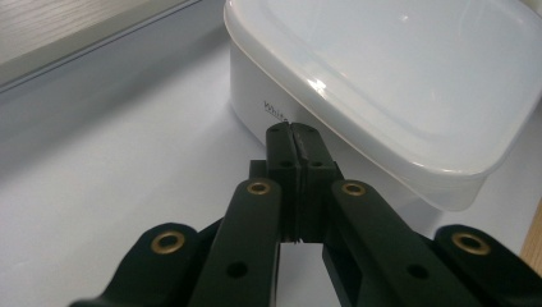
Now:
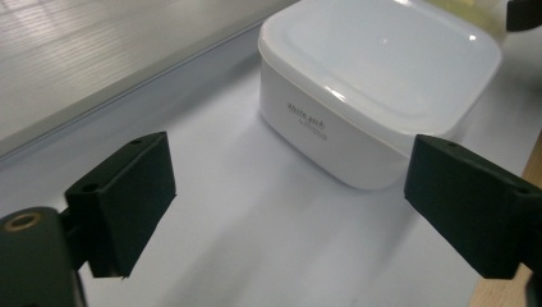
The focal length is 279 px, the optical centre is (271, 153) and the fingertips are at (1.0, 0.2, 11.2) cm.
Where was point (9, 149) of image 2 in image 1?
out of view
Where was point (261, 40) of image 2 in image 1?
[228, 7]
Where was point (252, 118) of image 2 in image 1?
[222, 110]
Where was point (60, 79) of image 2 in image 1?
out of view
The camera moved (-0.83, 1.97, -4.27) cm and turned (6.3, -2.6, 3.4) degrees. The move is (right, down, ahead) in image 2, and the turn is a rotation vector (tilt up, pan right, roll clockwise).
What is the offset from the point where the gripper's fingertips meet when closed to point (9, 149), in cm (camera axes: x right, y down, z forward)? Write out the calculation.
Same point in image 1: out of view, so can't triangulate
Depth ≈ 15.4 cm
Right of the camera ≈ -14.6 cm
Down from the camera ≈ -0.3 cm
Offset = (right, down, depth) - fingertips = (-14.6, -0.3, 15.4) - (1.0, 0.2, 11.2) = (-15.6, -0.5, 4.2) cm
Would the fingertips close on that exact spot? no
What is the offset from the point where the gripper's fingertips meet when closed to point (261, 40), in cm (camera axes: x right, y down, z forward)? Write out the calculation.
Same point in image 1: (228, 7)
Lens distortion: small
Without the rotation = (228, 7) rotated by (-6.3, 2.6, -3.4) degrees = (235, 47)
Shift in x = 235 - 261 = -26 px
Pixels from centre = 235 - 271 = -36 px
Depth = (focal length · move right - pixels from centre · move ahead) / shift = (279 · (-0.83) - (-36) · (-4.27)) / (-26) = (-231.57 - 153.72) / (-26) = -385.29 / (-26) = 14.8 cm
Right of the camera = (x - centre x) · depth / focal length = (261 - 271) · 14.8 / 279 = -0.5 cm
Down from the camera = (y - centre y) · depth / focal length = (40 - 153) · 14.8 / 279 = -6.0 cm
Offset = (right, down, depth) - fingertips = (-0.5, -6.0, 14.8) - (1.0, 0.2, 11.2) = (-1.5, -6.2, 3.6) cm
Would the fingertips close on that exact spot? no
